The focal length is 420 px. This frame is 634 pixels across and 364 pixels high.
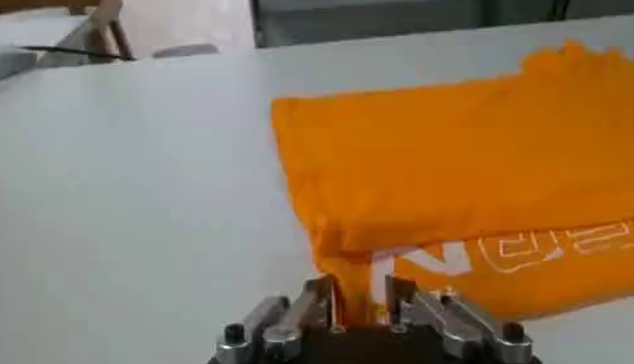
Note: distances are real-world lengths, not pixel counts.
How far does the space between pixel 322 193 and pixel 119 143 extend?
0.752ft

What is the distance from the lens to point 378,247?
277 mm

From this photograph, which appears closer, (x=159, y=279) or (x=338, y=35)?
(x=159, y=279)

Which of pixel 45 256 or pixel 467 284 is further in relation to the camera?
pixel 45 256

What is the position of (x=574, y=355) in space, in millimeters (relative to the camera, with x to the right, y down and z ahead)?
(131, 88, 206)

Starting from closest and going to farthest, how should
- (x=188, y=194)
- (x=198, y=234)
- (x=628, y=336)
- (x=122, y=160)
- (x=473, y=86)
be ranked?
1. (x=628, y=336)
2. (x=198, y=234)
3. (x=188, y=194)
4. (x=122, y=160)
5. (x=473, y=86)

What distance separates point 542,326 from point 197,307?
19.3cm

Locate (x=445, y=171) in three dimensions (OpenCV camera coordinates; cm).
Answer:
(10.4, -0.8, 33.7)

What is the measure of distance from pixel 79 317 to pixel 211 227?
97 millimetres

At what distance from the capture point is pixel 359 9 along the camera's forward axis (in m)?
1.630

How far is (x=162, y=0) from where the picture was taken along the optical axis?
5.757 feet

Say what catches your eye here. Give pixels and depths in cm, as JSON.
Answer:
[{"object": "orange cloth", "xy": [500, 161], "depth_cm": 34.2}]

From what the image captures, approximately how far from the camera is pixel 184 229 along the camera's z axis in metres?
0.308

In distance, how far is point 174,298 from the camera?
255 millimetres

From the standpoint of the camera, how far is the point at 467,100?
0.451 meters

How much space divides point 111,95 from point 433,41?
0.464m

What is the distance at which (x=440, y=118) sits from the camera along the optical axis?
41.8 cm

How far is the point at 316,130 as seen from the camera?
16.09 inches
